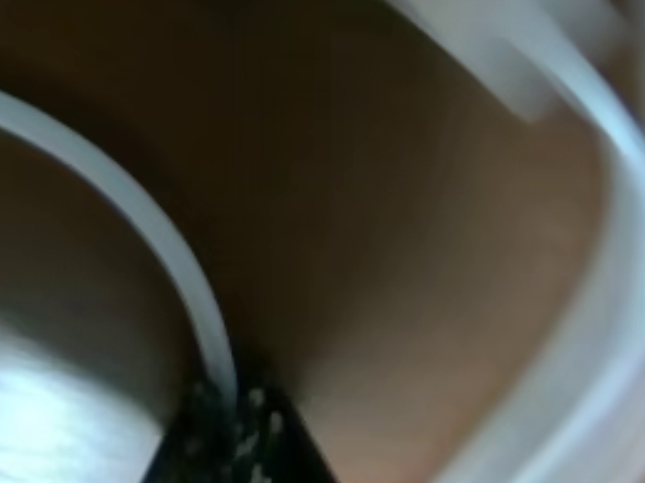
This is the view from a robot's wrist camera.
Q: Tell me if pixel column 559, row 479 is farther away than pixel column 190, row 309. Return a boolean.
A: true
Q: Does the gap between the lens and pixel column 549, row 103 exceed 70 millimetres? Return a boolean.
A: true
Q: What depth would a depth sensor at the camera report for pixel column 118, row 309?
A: 88 millimetres
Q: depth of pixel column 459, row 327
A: 102 millimetres
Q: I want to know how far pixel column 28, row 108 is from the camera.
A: 74 millimetres
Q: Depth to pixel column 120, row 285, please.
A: 86 millimetres
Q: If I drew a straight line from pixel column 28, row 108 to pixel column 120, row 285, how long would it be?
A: 22 millimetres
